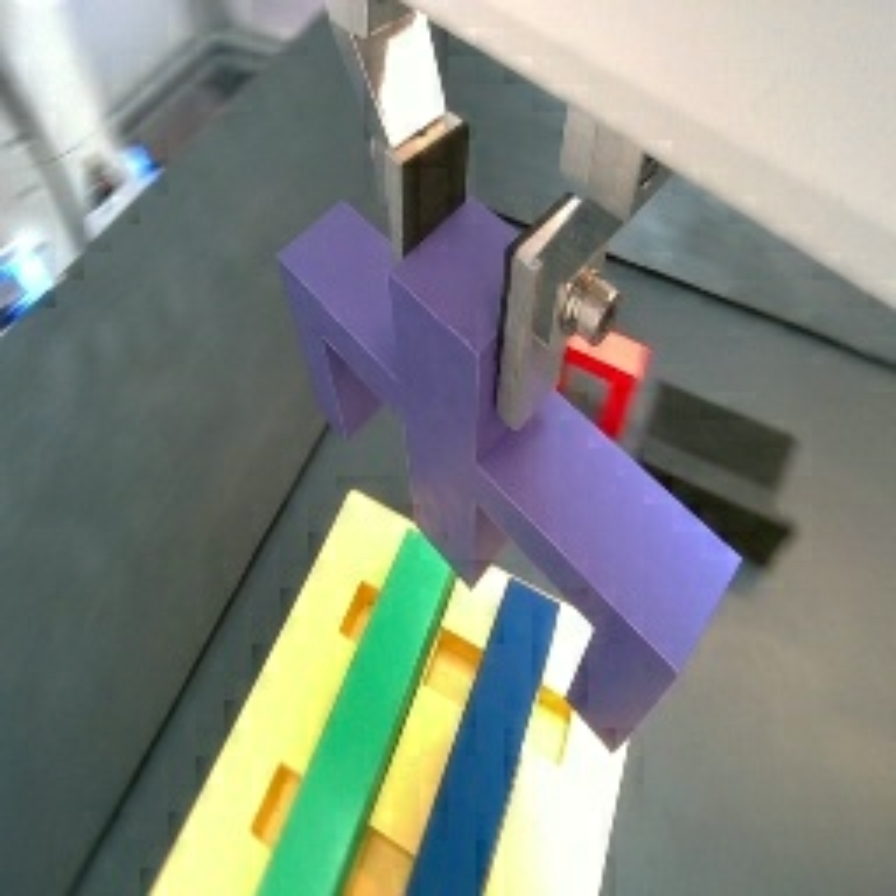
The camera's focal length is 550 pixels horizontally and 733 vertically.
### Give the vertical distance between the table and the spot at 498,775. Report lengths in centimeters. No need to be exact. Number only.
8

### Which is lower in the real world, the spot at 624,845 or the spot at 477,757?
spot at 624,845

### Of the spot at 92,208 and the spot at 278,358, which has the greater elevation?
spot at 92,208

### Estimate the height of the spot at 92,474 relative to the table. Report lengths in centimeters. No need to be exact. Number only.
10

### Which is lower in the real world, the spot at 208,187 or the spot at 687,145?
spot at 208,187

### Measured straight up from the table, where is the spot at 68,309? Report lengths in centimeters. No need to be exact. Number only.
15

